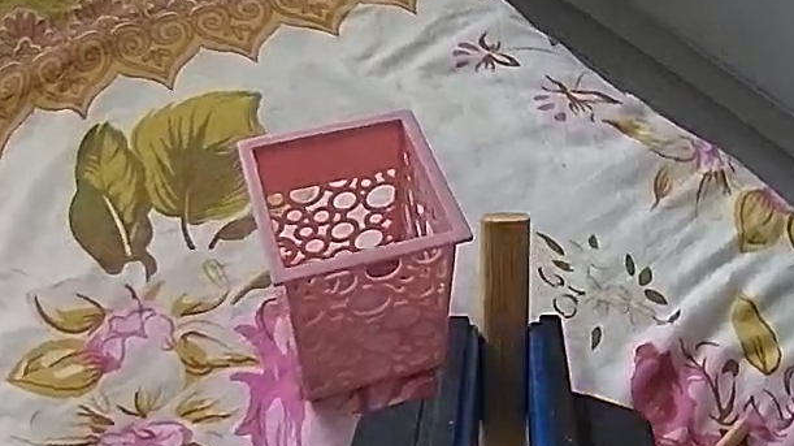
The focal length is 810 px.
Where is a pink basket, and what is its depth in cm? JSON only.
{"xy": [325, 232], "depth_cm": 35.9}
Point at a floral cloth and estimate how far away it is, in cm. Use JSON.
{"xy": [29, 343], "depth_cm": 33.9}
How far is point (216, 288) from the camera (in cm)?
38.7
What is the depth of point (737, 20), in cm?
91.4
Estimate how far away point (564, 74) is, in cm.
54.6
